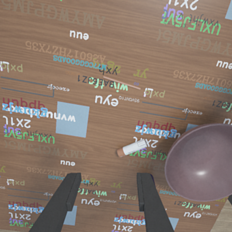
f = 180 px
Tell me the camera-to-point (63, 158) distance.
16.6 inches
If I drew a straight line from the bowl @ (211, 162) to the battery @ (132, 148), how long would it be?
7.5 inches
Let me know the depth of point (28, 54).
13.4 inches
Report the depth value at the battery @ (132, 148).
15.3 inches
